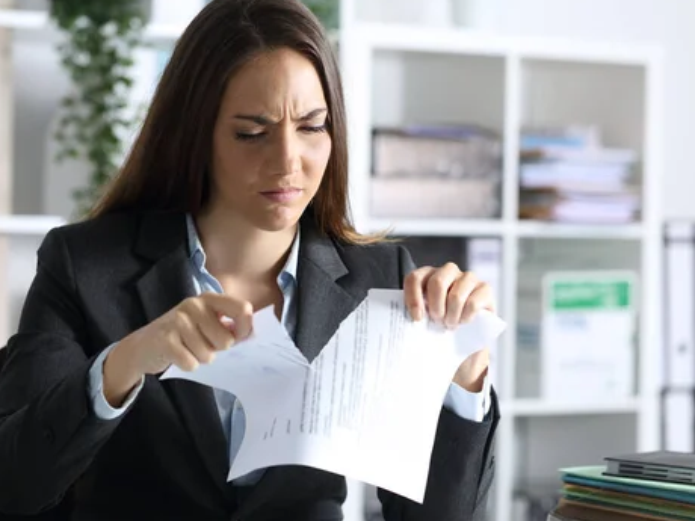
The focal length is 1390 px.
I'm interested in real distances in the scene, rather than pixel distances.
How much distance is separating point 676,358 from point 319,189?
80.4 inches

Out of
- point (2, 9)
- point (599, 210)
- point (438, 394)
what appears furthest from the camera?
point (599, 210)

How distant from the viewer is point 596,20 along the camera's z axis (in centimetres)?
386

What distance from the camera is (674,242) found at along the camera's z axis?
11.7 ft

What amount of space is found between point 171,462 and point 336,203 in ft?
1.37

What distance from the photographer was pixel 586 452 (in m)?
3.65

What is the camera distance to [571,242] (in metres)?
3.58

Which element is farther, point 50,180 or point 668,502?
point 50,180

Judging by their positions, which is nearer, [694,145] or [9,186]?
[9,186]

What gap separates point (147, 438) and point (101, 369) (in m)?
0.20

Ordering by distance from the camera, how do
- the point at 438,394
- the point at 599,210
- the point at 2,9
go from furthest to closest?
the point at 599,210
the point at 2,9
the point at 438,394

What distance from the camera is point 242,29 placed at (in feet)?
5.49

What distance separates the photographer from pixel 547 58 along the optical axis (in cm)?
340

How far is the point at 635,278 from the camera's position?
3.48m

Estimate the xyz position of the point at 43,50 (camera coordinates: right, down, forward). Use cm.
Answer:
(-69, -47, 311)

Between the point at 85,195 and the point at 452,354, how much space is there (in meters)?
1.62

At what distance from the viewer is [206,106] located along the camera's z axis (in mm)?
1675

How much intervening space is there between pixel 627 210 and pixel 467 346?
2.04 metres

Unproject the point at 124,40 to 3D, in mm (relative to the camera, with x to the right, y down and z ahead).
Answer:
(-466, -461, 2889)

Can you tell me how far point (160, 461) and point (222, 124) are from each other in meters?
0.41

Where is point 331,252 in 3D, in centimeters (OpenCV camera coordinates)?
(-2, -1, 180)

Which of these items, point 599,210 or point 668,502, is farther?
point 599,210

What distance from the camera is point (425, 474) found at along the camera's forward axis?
145cm
